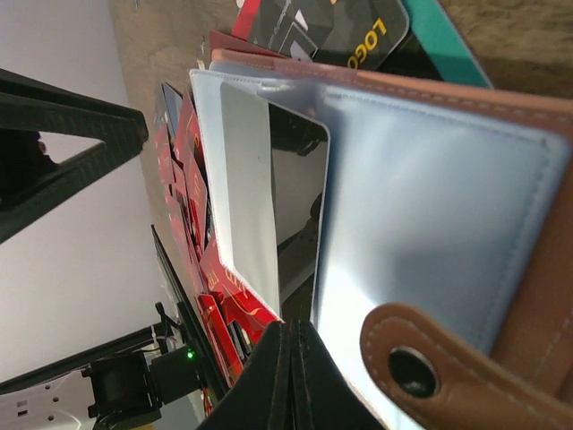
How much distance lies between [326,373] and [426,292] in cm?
2.6

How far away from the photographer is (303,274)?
112 millimetres

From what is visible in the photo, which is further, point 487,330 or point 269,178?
point 269,178

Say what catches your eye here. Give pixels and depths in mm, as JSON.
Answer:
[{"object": "card holder", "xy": [538, 270], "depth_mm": 53}]

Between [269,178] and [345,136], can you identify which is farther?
[269,178]

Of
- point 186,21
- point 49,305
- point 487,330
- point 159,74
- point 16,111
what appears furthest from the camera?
point 49,305

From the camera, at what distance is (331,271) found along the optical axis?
0.320ft

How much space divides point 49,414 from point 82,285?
0.357m

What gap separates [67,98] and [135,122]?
33 millimetres

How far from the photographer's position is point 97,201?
2.028ft

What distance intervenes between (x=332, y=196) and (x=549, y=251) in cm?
4.7

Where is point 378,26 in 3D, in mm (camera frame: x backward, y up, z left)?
(-80, 43, -22)

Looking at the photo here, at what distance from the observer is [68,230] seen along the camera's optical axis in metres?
0.622

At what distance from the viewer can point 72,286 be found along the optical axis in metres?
0.681

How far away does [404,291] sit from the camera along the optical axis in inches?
2.98

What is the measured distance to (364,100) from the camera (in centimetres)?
7.2

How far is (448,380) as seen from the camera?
62 millimetres

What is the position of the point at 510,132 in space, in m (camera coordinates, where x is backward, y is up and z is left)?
(-0.051, 0.012, -0.033)
